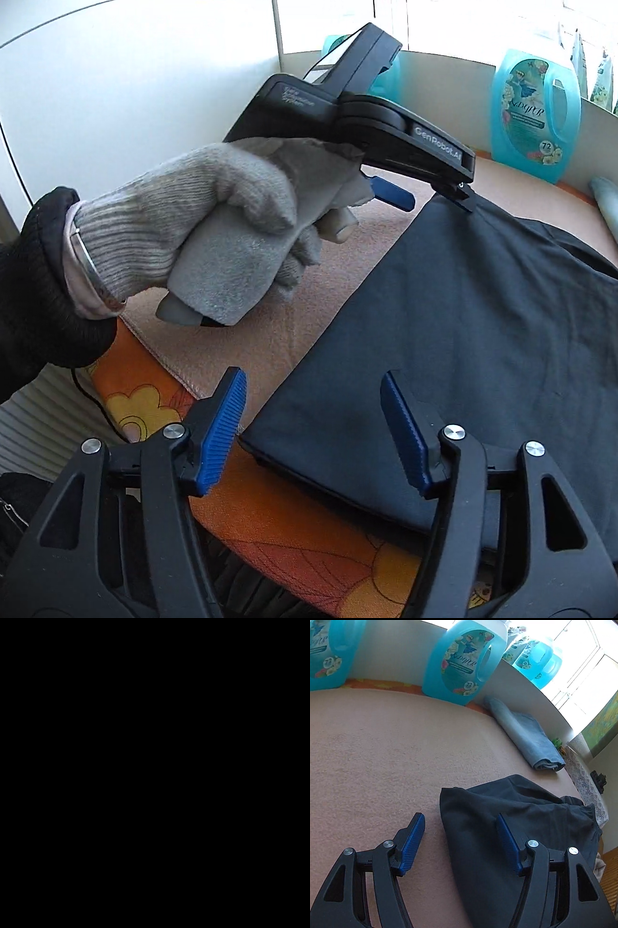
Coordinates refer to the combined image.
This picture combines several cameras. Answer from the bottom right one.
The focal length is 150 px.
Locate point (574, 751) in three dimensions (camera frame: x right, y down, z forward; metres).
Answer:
(0.996, -0.209, 1.023)

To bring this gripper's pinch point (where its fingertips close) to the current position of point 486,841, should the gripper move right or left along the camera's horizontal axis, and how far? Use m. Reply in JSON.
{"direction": "right", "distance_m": 0.022}

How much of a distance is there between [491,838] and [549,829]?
0.355ft

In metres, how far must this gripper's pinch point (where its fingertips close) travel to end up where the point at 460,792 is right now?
0.022

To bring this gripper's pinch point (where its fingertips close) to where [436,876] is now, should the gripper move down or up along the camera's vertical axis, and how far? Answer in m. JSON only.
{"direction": "down", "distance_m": 0.049}

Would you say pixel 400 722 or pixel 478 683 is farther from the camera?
pixel 478 683

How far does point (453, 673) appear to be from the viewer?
0.280m

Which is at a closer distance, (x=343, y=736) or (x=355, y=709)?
(x=343, y=736)

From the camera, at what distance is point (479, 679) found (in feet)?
1.048

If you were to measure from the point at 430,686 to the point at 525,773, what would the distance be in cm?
30.4

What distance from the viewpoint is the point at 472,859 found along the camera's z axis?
10.0 cm

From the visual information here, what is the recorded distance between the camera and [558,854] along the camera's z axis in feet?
0.205

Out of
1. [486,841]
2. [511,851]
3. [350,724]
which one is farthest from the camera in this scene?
[350,724]

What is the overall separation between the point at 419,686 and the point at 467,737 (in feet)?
0.746

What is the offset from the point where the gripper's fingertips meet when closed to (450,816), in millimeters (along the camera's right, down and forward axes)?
(-9, 0, -4)

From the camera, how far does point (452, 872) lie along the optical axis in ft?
0.358

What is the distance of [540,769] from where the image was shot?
353 mm

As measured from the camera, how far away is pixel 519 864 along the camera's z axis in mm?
61

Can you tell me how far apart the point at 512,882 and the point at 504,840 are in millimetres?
52

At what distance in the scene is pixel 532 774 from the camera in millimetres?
321

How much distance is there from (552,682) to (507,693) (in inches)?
60.69

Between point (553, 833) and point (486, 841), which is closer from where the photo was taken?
point (486, 841)

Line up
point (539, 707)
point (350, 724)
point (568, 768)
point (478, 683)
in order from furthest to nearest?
point (568, 768), point (539, 707), point (478, 683), point (350, 724)

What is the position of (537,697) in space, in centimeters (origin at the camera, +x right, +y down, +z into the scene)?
(31.4, -32.4, 50.1)

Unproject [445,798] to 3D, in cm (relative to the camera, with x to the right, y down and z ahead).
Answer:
(-1.8, 2.4, 14.0)

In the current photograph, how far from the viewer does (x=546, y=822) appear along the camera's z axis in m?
0.166

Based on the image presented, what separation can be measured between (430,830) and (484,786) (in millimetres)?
89
